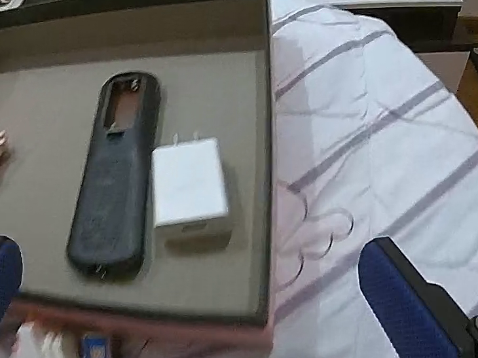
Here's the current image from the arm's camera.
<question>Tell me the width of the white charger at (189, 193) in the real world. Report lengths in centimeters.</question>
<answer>3.9 cm.</answer>
